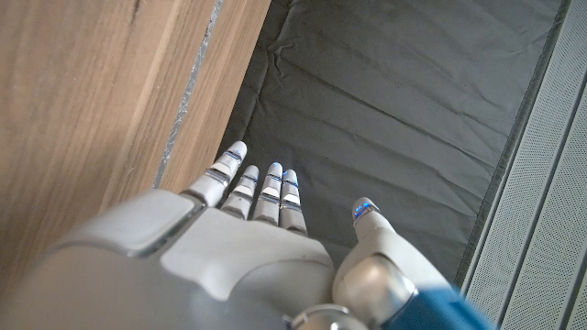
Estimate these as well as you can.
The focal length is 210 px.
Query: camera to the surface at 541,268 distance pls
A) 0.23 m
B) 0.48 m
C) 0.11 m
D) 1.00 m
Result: D) 1.00 m
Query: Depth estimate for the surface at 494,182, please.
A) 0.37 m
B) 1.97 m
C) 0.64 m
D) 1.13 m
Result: C) 0.64 m
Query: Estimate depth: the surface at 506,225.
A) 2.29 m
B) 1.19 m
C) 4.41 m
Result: B) 1.19 m
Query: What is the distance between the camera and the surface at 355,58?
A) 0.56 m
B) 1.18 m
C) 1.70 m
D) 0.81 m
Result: A) 0.56 m
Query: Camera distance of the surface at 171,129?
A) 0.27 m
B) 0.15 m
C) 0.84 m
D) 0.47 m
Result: A) 0.27 m
